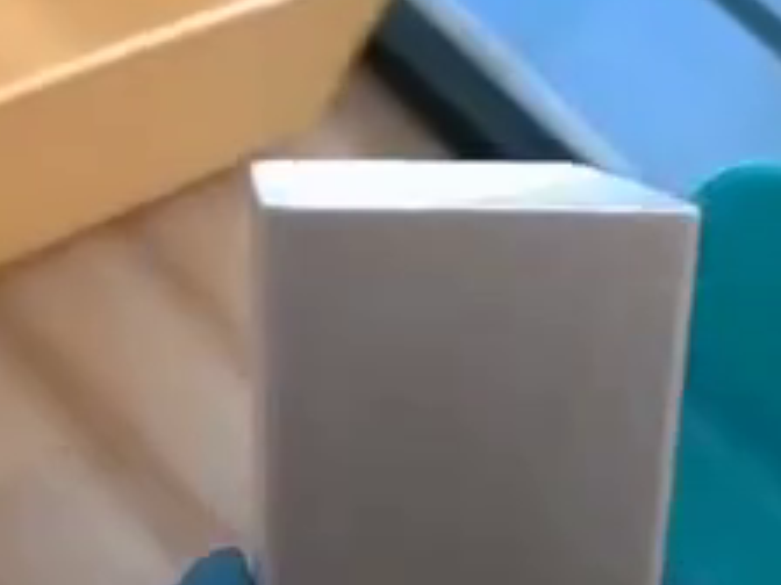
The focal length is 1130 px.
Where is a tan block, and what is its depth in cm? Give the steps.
Position in the image: (461, 531)
Opposite edges: (256, 554), (660, 557)
Size in the image = √((660 − 256)² + (557 − 554)²) = 404 px
Real size ≈ 3.0 cm
Distance from the camera = focal length × real size / size in the image = 1130 × 3.0 / 404 = 8.4 cm
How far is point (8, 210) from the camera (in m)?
0.251
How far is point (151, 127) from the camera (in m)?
0.256
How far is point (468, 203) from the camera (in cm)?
7.8
